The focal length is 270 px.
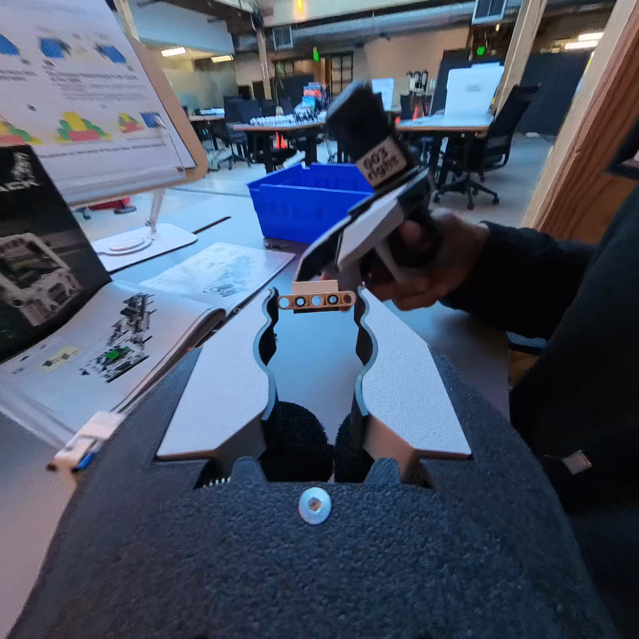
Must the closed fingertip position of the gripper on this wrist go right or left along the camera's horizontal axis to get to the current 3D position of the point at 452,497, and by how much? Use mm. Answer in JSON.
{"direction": "right", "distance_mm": 27}

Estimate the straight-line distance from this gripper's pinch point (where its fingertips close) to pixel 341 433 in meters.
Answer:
0.078

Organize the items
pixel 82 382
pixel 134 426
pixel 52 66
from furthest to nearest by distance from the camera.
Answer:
pixel 52 66 → pixel 82 382 → pixel 134 426

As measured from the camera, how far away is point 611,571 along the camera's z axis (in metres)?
0.146

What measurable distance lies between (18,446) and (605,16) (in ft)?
26.872

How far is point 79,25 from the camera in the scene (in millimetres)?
395

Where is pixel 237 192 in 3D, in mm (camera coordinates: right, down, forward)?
(-1085, -1686, 3560)

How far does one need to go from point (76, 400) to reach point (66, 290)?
0.532 feet

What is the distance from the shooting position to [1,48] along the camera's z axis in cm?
34.0

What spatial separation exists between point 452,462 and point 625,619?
0.187 meters

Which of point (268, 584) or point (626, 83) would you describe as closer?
point (268, 584)

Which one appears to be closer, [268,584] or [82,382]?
[268,584]

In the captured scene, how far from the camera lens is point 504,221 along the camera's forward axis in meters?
2.605

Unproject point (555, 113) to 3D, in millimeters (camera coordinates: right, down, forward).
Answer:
(4154, -3615, 4716)

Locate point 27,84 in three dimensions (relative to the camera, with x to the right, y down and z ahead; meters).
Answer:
(-0.384, -0.310, 0.353)

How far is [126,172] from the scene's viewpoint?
1.362 ft

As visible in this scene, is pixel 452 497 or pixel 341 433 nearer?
pixel 452 497

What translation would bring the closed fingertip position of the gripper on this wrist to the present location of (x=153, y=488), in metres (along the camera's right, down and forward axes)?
(-0.034, 0.050, -0.097)

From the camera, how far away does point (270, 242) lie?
1.747ft

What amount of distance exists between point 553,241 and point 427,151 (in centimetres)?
342.6

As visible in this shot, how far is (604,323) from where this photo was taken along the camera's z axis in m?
0.183

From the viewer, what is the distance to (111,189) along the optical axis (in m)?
0.389

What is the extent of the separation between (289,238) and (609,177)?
26.05 inches

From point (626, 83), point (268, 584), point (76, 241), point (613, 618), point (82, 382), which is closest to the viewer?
point (268, 584)

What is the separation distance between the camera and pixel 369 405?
0.241 feet

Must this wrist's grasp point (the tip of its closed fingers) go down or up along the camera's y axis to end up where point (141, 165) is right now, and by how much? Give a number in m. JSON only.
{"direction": "up", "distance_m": 0.232}

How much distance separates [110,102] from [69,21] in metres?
0.108
